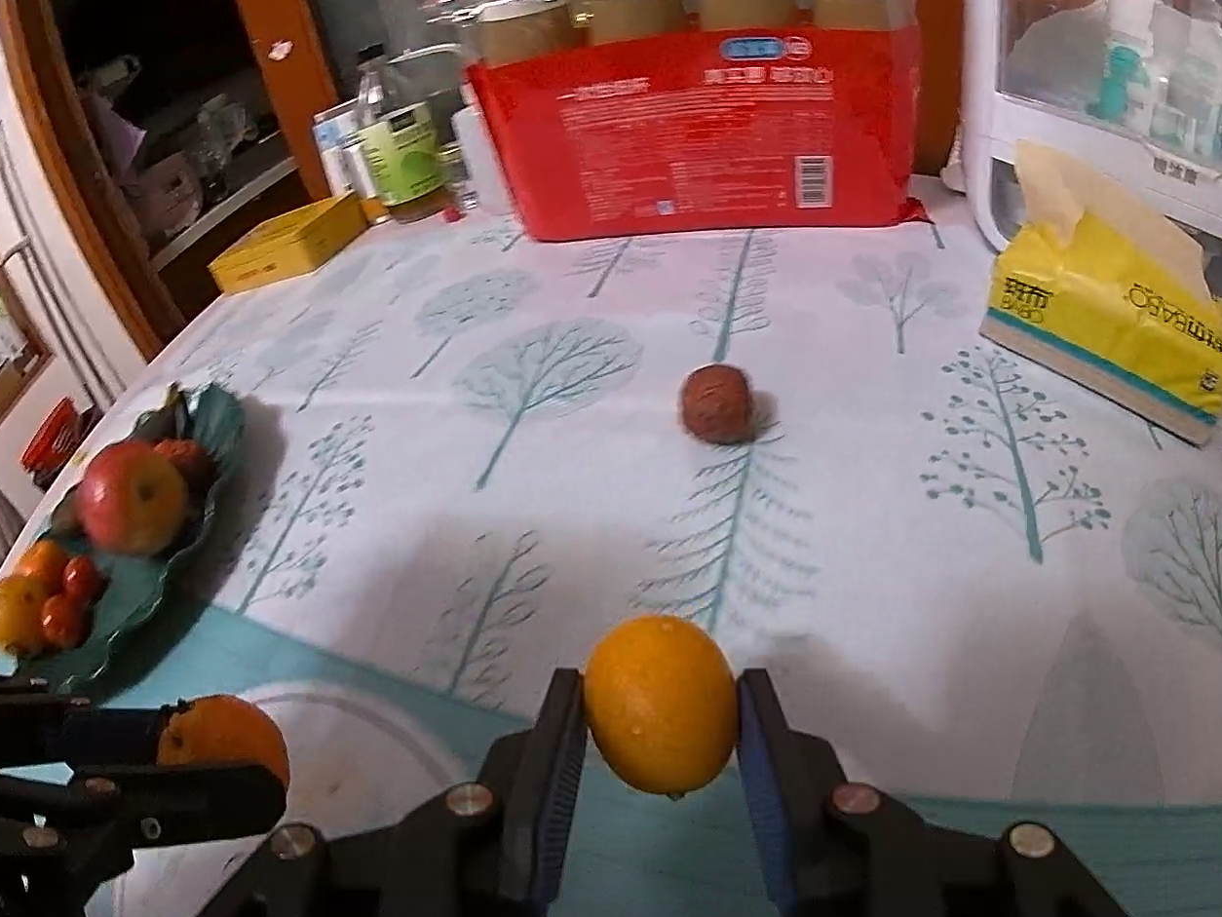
**Question:** Sweeping sideways from the photo's centre, which direction gets you to the edge without ever passing the yellow tissue pack, right or left?
**Answer:** Left.

**Question:** In image terms, which way, left or right, should the gripper shift to go from the smaller smooth yellow-orange fruit located at (659, 697) over to the yellow tissue pack?
**Answer:** Right.

**Question:** A scan reads the image's pixels row by row starting from the top. Which does it reach first, the smaller smooth yellow-orange fruit located at (659, 697) or the yellow tissue pack?
**Answer:** The yellow tissue pack.

**Question:** Of the statements the smaller smooth yellow-orange fruit located at (659, 697) is nearer or the yellow tissue pack is nearer, regarding closeness to the lens, which one holds?
**Answer:** The smaller smooth yellow-orange fruit is nearer.

